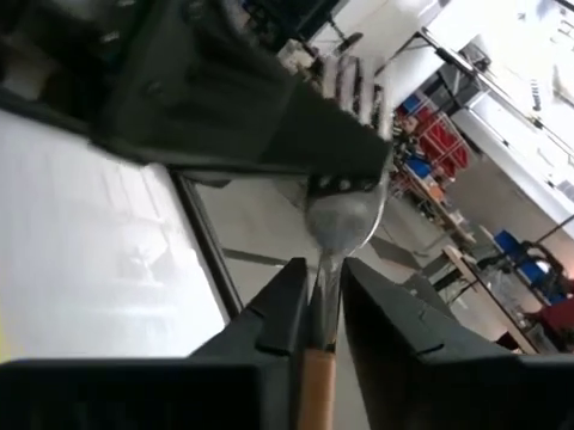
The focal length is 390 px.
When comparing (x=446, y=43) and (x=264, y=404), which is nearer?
(x=264, y=404)

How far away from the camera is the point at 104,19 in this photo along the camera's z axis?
0.101 m

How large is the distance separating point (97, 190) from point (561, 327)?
303.0 centimetres

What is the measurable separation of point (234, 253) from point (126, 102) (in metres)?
2.239

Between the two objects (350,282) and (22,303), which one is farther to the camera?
(22,303)

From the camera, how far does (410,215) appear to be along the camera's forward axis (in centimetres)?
577.9

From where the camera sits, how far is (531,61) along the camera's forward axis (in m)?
3.745

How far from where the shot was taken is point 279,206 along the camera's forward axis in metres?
3.283

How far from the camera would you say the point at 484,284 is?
2475mm

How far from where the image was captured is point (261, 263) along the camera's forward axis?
2448 millimetres

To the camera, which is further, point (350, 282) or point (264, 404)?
point (350, 282)

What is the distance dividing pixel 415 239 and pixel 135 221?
5528mm

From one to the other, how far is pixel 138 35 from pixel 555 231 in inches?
187.97

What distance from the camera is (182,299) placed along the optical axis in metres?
0.478

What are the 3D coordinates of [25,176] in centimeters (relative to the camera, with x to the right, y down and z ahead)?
(-28.9, -4.3, 43.7)

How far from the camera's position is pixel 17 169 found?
0.436 m

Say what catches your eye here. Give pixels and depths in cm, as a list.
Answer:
- orange-handled fork (336, 221): 10.8 cm

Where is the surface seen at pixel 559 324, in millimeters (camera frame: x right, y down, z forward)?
(1854, 745, 2570)
